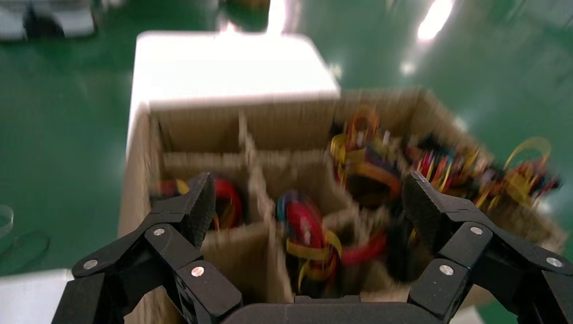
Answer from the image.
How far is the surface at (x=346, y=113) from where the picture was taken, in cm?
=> 42.3 cm
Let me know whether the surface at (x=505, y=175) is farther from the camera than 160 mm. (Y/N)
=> Y
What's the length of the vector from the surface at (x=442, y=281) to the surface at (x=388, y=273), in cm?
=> 20.6 cm
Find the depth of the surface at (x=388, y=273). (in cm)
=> 26.4 cm
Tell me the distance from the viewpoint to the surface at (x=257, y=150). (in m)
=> 0.416 m
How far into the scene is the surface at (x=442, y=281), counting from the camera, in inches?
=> 3.0 in
